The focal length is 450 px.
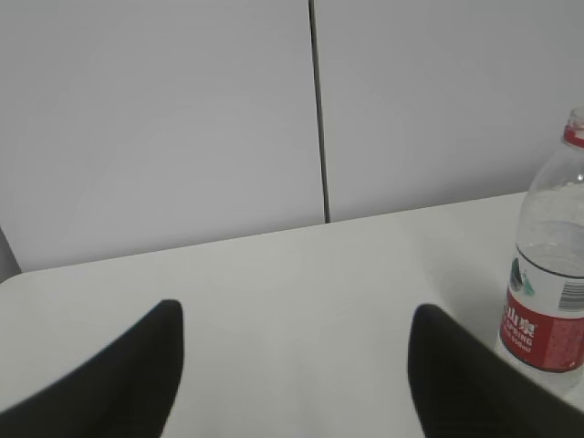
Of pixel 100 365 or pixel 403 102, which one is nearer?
pixel 100 365

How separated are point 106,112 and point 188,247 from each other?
189 mm

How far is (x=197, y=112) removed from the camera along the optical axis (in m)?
0.513

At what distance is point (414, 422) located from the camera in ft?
1.103

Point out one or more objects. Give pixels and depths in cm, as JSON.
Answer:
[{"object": "bottle", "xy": [549, 283], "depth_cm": 29.3}]

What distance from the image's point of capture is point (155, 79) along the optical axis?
489mm

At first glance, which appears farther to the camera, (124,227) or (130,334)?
(124,227)

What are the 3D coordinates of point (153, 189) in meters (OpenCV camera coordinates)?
(-0.169, -0.018, 0.550)

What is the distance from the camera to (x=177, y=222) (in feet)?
1.892

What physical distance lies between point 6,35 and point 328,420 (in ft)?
1.524

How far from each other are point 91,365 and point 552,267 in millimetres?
289

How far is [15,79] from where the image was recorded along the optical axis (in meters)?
0.467

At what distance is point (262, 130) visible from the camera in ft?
1.758

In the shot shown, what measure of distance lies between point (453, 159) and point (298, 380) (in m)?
0.370

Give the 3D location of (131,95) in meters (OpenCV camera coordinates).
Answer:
(-0.175, -0.118, 0.493)

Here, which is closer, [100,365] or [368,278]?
[100,365]

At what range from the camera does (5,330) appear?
469mm

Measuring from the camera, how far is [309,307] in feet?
1.490
